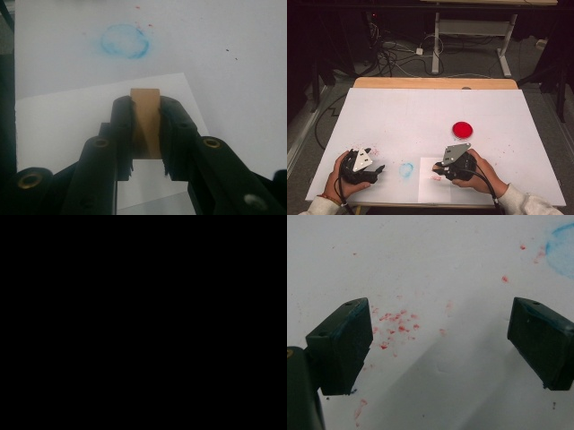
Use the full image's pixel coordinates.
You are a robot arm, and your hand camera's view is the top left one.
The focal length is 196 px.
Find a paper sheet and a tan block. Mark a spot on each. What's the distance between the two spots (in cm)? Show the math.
Paper sheet: pixel (73, 121), depth ≈ 15.8 cm
Tan block: pixel (145, 121), depth ≈ 10.0 cm
Gap across the image ≈ 5.3 cm
Depth gap = 15.8 − 10.0 = 5.8 cm
Total distance = √(gap across the image² + depth gap²) = √(5.3² + 5.8²) = 7.9 cm
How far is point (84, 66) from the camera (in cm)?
18.0
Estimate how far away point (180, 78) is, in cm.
18.3
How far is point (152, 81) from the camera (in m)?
0.179
